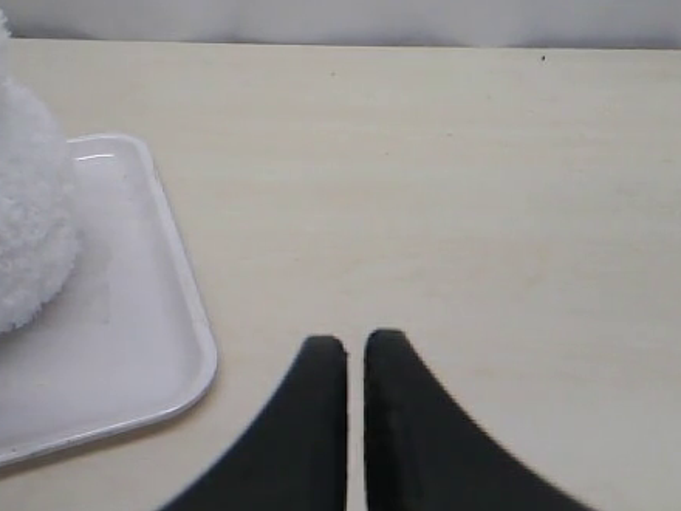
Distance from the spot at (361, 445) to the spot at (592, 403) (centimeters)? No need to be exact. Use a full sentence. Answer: The distance separating the spot at (592, 403) and the spot at (361, 445) is roughly 27 centimeters.
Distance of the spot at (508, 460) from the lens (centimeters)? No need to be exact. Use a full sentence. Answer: From where the picture was taken, the spot at (508, 460) is about 8 centimeters away.
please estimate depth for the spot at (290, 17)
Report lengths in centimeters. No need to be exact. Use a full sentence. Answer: From the viewpoint of this photo, the spot at (290, 17) is 67 centimeters away.
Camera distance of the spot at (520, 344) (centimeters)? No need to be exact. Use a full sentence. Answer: The distance between the lens and the spot at (520, 344) is 39 centimeters.
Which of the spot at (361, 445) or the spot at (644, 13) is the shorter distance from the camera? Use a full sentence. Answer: In the comparison between the spot at (361, 445) and the spot at (644, 13), the closer to the camera is the spot at (361, 445).
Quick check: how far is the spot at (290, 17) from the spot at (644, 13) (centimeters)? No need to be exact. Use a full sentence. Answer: The vector from the spot at (290, 17) to the spot at (644, 13) has a length of 31 centimeters.
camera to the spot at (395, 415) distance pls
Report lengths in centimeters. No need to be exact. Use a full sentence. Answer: The picture puts the spot at (395, 415) at a depth of 9 centimeters.
